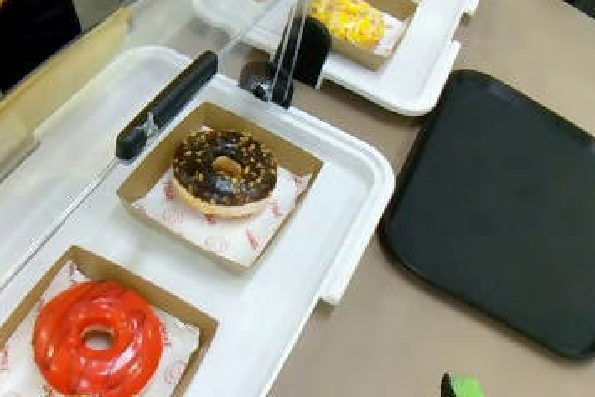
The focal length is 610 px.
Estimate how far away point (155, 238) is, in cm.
50.3
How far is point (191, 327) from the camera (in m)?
0.447
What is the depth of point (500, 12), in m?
0.843
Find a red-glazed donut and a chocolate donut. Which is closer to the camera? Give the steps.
Red-glazed donut: pixel (116, 372), depth ≈ 39.3 cm
Chocolate donut: pixel (223, 175), depth ≈ 52.1 cm
Comparison: 39.3 < 52.1
Answer: red-glazed donut
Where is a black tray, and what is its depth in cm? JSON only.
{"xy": [503, 213], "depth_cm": 59.0}
